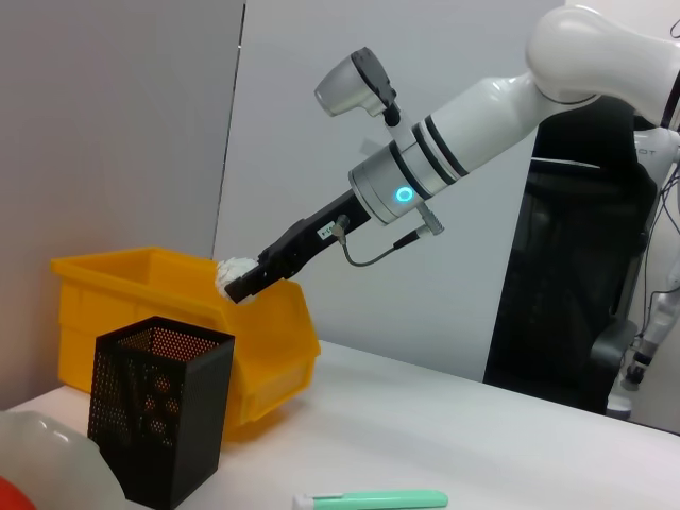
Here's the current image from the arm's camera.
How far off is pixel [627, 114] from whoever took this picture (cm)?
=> 165.9 cm
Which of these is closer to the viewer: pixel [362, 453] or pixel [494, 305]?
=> pixel [362, 453]
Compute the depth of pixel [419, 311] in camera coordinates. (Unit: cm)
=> 86.4 cm
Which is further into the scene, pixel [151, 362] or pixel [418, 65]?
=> pixel [418, 65]
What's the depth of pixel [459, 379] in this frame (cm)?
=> 79.6 cm
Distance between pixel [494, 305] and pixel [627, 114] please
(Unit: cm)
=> 106.5 cm
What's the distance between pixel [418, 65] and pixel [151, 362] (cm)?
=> 54.3 cm
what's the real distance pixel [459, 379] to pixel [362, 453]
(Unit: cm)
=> 26.2 cm
